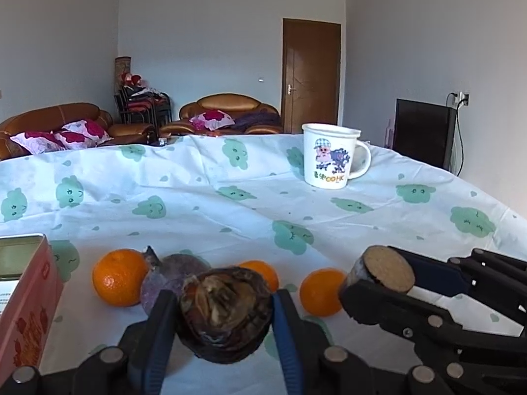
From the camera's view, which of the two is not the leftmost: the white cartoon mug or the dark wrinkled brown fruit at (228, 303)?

the white cartoon mug

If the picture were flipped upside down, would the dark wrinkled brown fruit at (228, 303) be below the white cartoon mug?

no

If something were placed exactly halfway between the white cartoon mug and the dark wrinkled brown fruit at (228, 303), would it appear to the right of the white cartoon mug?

no

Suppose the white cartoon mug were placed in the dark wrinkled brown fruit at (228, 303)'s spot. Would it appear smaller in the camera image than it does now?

no

